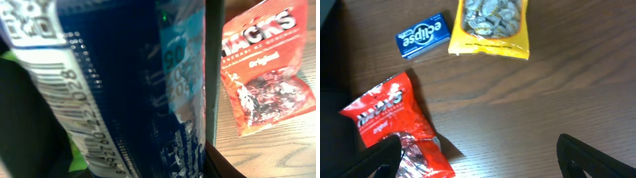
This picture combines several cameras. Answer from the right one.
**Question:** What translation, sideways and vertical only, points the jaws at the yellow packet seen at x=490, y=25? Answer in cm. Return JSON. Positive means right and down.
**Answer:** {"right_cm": 1.8, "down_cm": -5.9}

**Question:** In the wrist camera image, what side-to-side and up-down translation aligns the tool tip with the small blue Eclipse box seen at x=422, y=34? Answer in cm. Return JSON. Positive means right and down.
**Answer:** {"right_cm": -7.7, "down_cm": -4.6}

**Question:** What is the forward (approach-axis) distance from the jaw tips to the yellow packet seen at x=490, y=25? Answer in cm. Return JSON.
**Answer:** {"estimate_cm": 15.7}

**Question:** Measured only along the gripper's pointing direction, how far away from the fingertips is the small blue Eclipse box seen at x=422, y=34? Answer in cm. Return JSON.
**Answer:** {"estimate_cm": 16.5}

